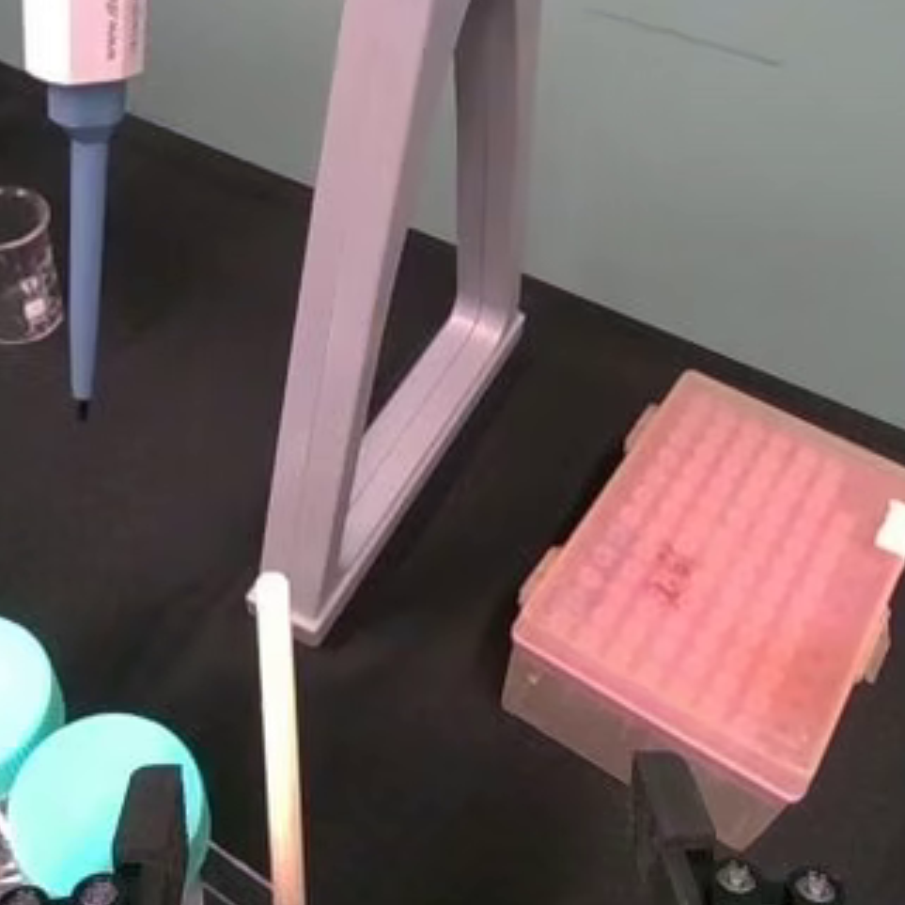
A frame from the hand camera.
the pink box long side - 0.125 m.
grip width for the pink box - 0.082 m.
